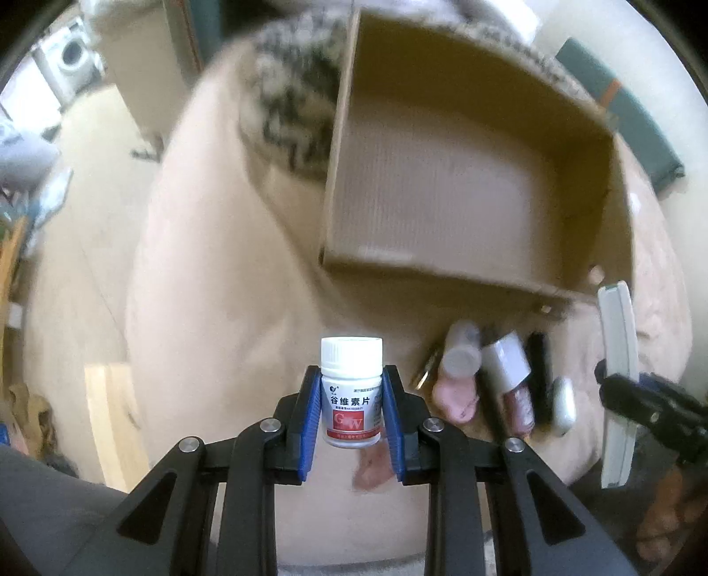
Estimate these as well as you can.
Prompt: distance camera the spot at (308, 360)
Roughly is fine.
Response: Close to 18 cm.

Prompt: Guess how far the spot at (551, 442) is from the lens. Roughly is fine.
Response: 19 cm or so.

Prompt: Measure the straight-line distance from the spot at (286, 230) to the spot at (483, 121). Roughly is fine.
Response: It's about 25 cm.

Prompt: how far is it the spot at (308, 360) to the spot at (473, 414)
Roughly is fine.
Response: Close to 13 cm.

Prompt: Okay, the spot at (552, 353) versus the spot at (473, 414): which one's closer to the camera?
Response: The spot at (473, 414) is nearer.

